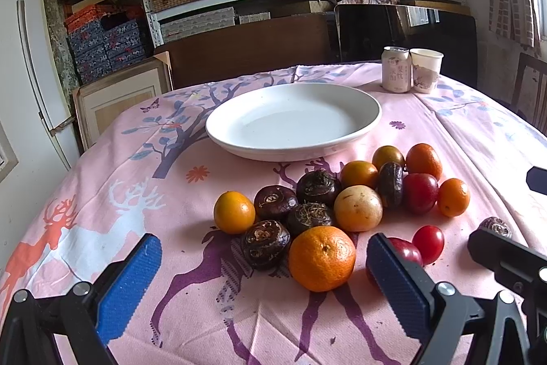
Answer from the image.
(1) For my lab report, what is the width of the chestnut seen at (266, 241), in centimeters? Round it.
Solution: Something like 4 centimeters.
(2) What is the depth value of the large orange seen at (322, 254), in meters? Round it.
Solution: 0.15 meters or so.
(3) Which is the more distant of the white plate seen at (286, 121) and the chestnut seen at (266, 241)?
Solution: The more distant is the white plate.
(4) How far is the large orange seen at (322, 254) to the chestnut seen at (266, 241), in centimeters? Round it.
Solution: 5 centimeters
